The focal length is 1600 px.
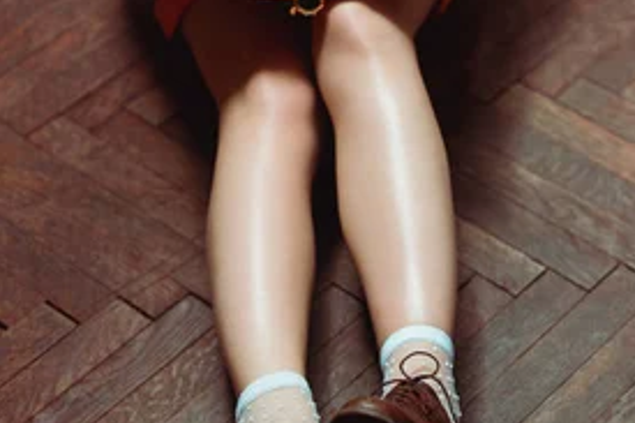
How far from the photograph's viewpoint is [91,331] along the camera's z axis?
74.5 inches

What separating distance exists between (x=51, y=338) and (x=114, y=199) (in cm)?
25

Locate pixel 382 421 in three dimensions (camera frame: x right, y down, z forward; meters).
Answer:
(0.06, 0.19, 1.45)

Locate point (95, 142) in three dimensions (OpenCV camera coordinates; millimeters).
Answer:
(-297, -93, 2160)

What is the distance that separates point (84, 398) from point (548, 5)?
37.5 inches

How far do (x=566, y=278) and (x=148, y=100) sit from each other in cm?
65

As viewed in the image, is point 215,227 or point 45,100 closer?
point 215,227

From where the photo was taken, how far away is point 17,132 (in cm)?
218

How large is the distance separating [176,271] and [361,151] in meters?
0.30

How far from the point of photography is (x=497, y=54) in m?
2.26

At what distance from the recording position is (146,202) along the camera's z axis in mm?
2060

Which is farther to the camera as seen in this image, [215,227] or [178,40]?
[178,40]

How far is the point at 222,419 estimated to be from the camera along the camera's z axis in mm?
1776

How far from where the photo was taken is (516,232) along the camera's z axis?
6.53 ft

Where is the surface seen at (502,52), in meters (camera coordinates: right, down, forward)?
(0.26, -0.22, 2.26)

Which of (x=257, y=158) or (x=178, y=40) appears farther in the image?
(x=178, y=40)

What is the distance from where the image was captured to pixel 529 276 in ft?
6.34

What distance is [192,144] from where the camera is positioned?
214 cm

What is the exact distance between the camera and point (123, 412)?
5.89 feet

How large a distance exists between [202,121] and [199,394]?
1.61 ft

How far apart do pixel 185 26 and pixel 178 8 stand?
0.02 m
